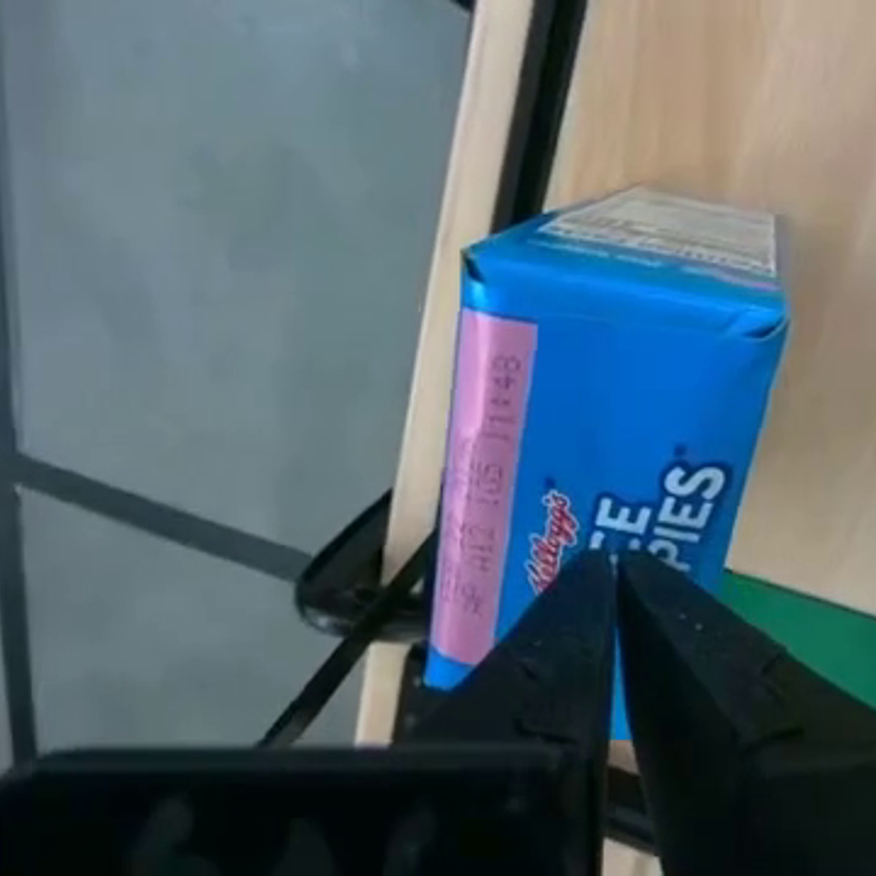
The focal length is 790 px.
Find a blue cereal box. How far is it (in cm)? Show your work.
Position in the image: (621, 324)
Endpoints: (448, 428), (751, 458)
Size in the image = √((751 − 448)² + (458 − 428)²) = 304 px
Real size ≈ 3.9 cm
Depth = focal length × real size / size in the image = 790 × 3.9 / 304 = 10.1 cm
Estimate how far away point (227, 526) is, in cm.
138.6
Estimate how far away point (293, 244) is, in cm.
116.3
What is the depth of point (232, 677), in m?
1.51
